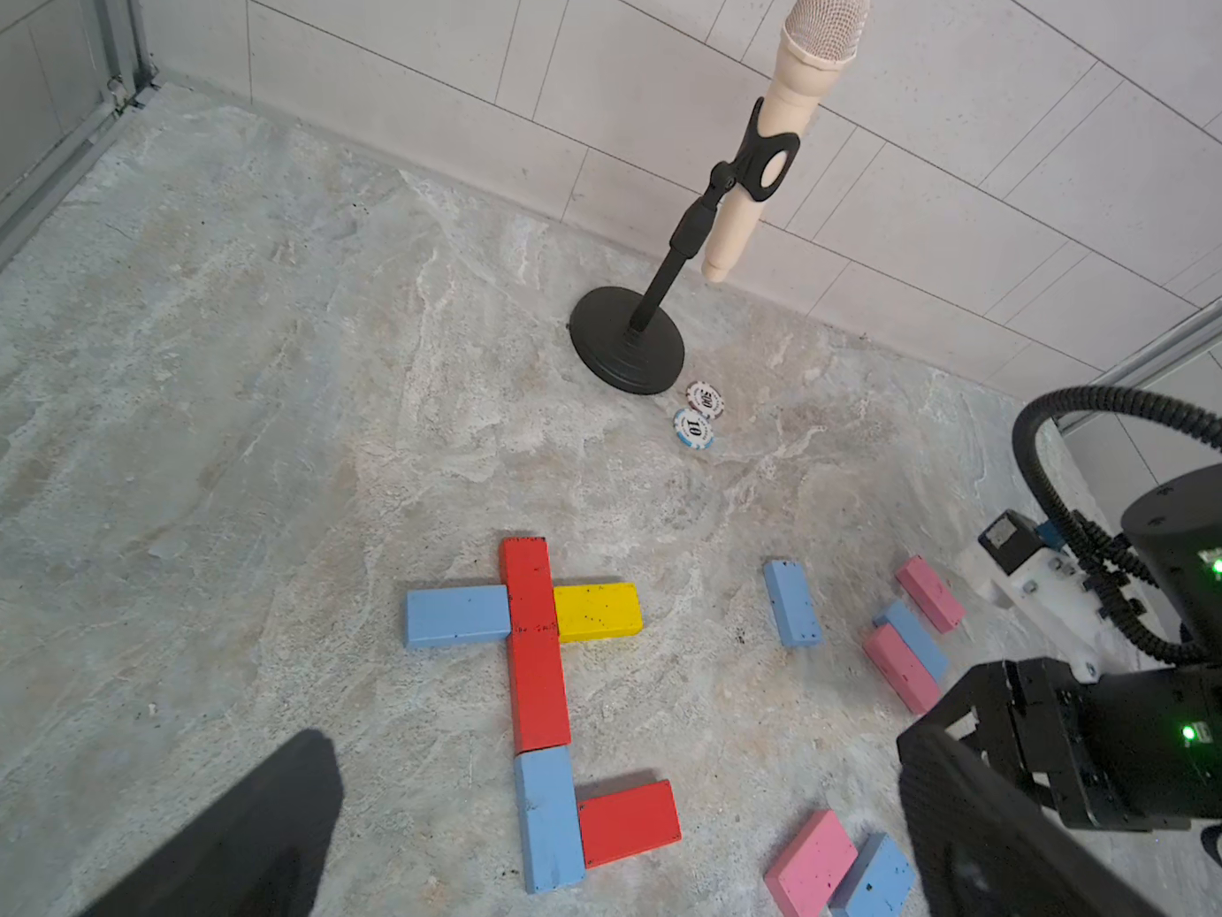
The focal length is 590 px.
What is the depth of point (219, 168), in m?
0.482
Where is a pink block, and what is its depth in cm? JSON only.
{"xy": [915, 576], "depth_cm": 52.7}
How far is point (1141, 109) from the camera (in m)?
0.565
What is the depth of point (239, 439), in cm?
37.1
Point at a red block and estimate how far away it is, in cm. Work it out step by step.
Location: (626, 822)
Edge pixels: (580, 836), (675, 811)
Apparent size = sqrt((675 - 580)**2 + (836 - 811)**2) = 98 px
Real size ~ 5.7 cm
Depth = focal length * real size / apparent size = 590 * 5.7 / 98 = 34.3 cm
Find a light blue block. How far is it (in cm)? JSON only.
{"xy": [785, 576], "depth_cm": 46.8}
